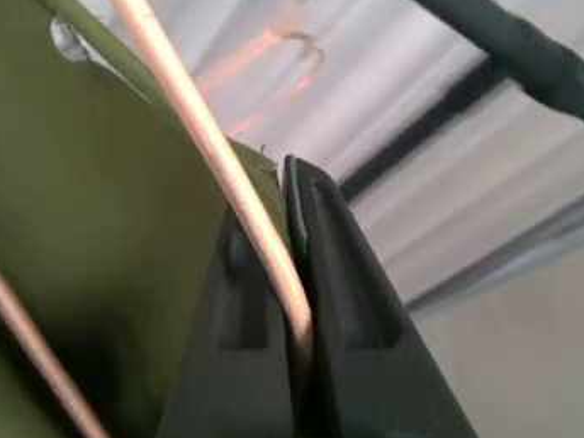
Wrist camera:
The surface at (561, 364) appears at a camera distance of 1.26 m.
Taking depth into account, the surface at (430, 330) and the surface at (328, 138) are 0.60 m apart.
The scene depth at the surface at (474, 325) is 1.45 m.
The distance between the lens and the surface at (328, 138) is 1.29 m.
